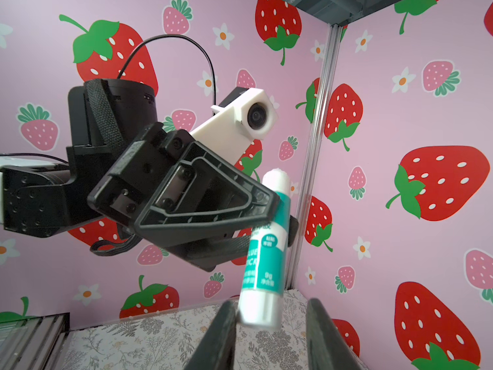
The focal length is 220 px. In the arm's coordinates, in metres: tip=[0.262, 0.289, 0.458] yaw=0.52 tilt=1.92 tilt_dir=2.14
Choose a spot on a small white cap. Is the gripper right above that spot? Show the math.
Small white cap: at (259, 304)
Spot straight below the gripper: (271, 313)
Error right in the image ≈ -0.006 m
Error up in the image ≈ 0.002 m
Image right, in the arm's axes = (cos(yaw), sin(yaw)) = (cos(0.52), sin(0.52)) = (0.868, 0.497)
Image up, in the arm's axes = (-sin(yaw), cos(yaw)) = (-0.497, 0.868)
Move = error right * image right + error up * image up = -0.006 * (0.868, 0.497) + 0.002 * (-0.497, 0.868) = (-0.006, -0.001) m
New position = tip + move = (0.262, 0.289) + (-0.006, -0.001) = (0.256, 0.288) m
Length of the move = sqrt((-0.006)^2 + (-0.001)^2) = 0.006 m
Lined up (within 0.02 m)? 0.006 < 0.02, so yes
